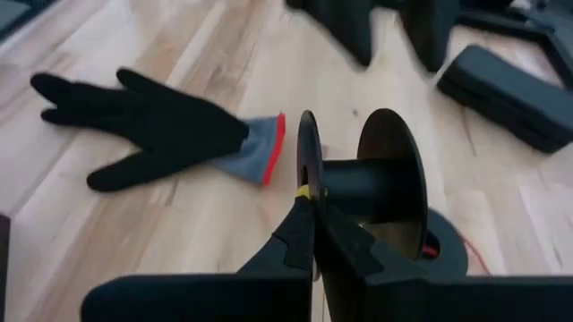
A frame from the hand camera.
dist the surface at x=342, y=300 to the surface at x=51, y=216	24.3cm
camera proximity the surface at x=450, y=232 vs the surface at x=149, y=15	the surface at x=450, y=232
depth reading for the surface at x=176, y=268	21.0cm
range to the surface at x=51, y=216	21.8cm
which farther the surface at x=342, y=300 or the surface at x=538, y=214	the surface at x=538, y=214
